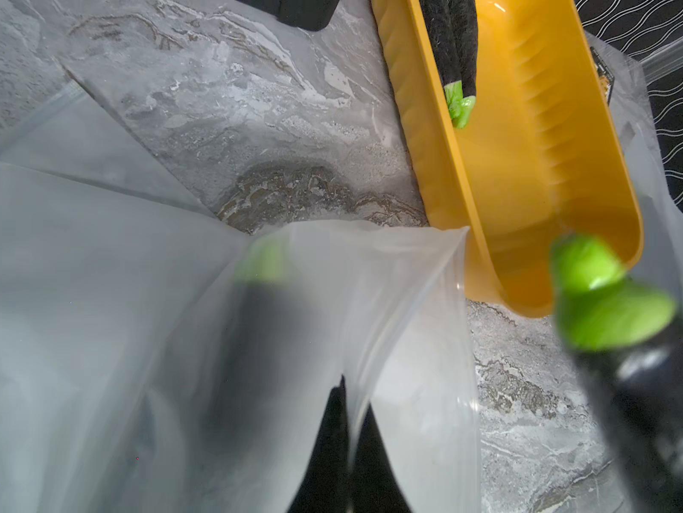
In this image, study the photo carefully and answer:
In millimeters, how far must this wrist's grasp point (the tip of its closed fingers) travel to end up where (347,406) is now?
12

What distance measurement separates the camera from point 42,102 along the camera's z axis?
0.177 m

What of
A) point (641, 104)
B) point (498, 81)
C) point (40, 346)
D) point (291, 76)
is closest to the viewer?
point (40, 346)

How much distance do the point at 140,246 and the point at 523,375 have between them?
0.360 metres

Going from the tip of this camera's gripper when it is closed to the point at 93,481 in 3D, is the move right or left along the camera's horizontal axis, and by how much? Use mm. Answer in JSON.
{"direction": "left", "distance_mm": 138}

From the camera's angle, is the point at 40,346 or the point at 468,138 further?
the point at 468,138

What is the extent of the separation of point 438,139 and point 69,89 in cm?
25.2

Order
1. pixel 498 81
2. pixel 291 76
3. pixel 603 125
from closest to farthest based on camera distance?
pixel 291 76 < pixel 603 125 < pixel 498 81

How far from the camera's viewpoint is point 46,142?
0.175 m

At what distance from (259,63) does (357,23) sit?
0.115m

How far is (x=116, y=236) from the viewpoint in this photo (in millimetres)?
183

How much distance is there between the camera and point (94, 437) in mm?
169

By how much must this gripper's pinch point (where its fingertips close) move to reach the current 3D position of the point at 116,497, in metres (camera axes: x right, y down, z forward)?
(-0.127, 0.079, 0.072)

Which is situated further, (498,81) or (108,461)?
(498,81)

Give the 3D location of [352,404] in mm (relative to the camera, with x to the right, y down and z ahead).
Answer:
(3, 40, 85)

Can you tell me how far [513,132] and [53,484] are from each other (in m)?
0.481

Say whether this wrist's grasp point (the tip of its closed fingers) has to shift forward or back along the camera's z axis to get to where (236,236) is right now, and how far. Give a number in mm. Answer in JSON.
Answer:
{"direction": "forward", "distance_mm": 113}

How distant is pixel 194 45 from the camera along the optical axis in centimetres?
21.4

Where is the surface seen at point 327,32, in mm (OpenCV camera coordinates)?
(-12, -196, 259)

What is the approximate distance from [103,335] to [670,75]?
3.120ft

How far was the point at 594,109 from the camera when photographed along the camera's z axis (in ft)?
1.002

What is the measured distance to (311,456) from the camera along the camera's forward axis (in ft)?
0.234

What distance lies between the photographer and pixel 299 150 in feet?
0.773

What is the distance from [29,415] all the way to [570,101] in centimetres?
52.7

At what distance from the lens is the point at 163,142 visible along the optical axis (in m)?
0.199

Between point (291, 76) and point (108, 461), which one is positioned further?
point (291, 76)

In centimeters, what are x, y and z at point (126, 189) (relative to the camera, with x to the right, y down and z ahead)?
(-13.8, -4.1, 18.8)
